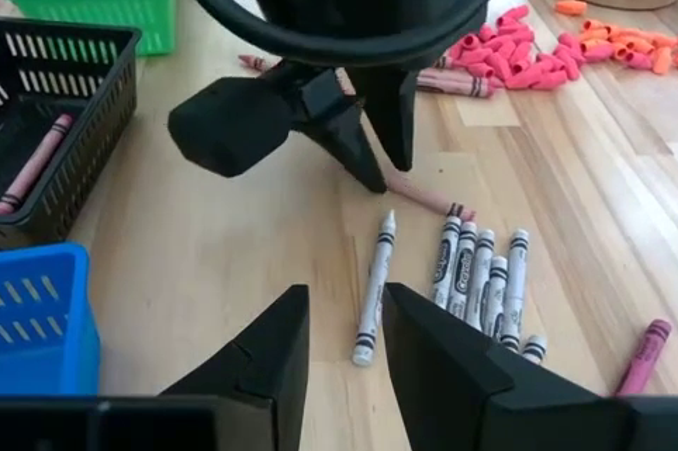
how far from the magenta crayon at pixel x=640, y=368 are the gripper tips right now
17.7 cm

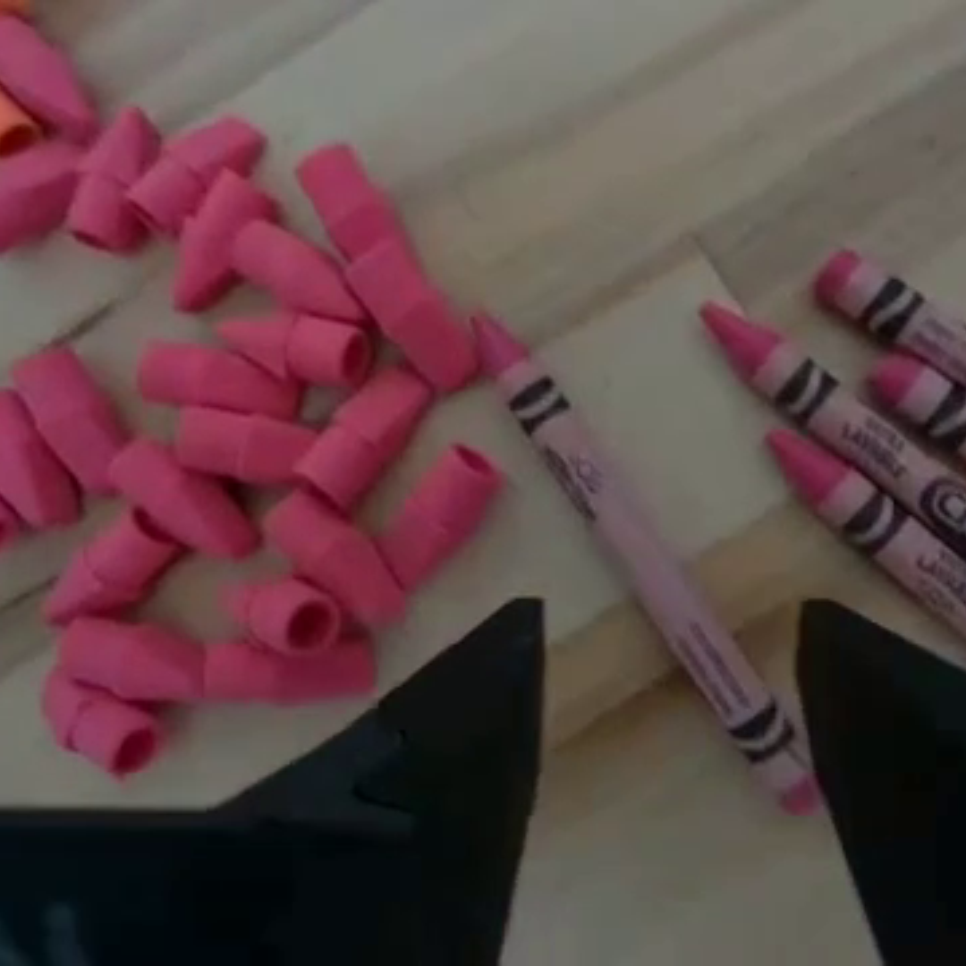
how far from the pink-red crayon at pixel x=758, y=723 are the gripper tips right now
3.1 cm

